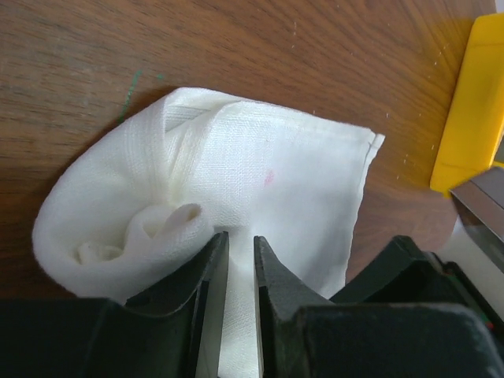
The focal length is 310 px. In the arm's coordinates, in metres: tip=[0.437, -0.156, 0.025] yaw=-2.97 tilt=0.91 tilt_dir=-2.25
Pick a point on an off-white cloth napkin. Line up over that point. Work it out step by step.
Off-white cloth napkin: pixel (207, 161)
Going straight down, the gripper lands at: (227, 236)
Error right in the picture ≈ -0.012 m
Error up in the picture ≈ 0.040 m
Picture right, in the arm's axes = (cos(yaw), sin(yaw)) = (cos(-2.97), sin(-2.97)) = (-0.985, -0.171)
Picture up, in the arm's axes = (-sin(yaw), cos(yaw)) = (0.171, -0.985)
Move = error right × picture right + error up × picture up = -0.012 × (-0.985, -0.171) + 0.040 × (0.171, -0.985) = (0.019, -0.037) m
Goal = tip + move = (0.437, -0.156) + (0.019, -0.037) = (0.456, -0.193) m
Distance to move = √(0.019² + (-0.037)²) = 0.042 m
Lined up before the move (within 0.02 m)? 0.042 ≥ 0.02, so no
